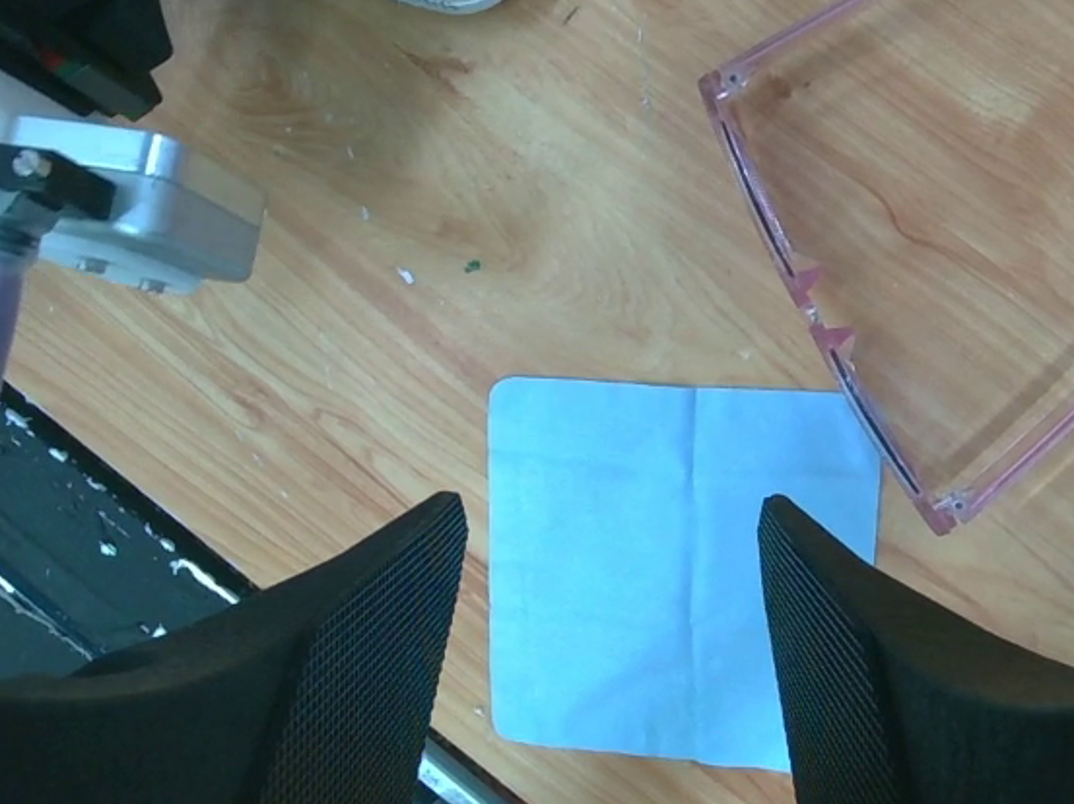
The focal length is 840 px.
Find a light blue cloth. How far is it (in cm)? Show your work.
Location: (680, 525)
Edge pixels: (669, 758), (687, 388)
Span in pixels = sqrt((687 - 669)**2 + (758 - 388)**2) = 370 px
Physical span ~ 13.6 cm
Depth = focal length * physical span / span in pixels = 840 * 13.6 / 370 = 30.9 cm
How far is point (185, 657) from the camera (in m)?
0.076
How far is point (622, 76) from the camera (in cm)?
27.0
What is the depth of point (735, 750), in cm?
29.9
